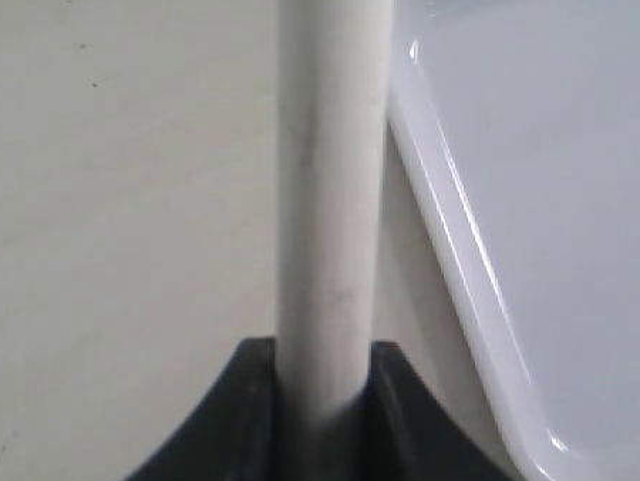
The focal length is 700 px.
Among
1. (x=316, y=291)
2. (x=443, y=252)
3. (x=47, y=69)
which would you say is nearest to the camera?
(x=316, y=291)

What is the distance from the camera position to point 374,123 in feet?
0.256

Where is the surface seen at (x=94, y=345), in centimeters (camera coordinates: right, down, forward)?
(-8.3, 3.8, 26.0)

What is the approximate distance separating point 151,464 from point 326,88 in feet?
0.151

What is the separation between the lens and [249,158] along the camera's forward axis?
10.35 inches

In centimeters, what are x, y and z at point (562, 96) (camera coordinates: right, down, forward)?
(8.9, -5.3, 25.7)

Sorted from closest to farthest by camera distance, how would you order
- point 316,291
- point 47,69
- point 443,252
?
point 316,291
point 443,252
point 47,69

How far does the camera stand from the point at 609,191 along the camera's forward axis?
9.97 inches

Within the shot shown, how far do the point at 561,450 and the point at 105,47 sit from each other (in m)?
0.222

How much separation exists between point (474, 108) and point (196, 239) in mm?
114

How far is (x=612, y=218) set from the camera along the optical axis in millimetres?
252

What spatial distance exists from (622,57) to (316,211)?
218mm

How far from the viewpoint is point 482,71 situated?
258 mm

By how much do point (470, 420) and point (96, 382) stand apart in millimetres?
135

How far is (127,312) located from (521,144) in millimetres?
158

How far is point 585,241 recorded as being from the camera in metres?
0.252

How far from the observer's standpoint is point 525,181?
0.836 ft

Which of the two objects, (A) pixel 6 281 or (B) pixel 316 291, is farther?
(A) pixel 6 281

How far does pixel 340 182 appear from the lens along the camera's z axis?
0.079 m

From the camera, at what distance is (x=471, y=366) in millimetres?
252

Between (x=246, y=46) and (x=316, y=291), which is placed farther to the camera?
(x=246, y=46)

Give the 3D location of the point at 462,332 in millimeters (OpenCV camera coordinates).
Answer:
(51, 33, 252)
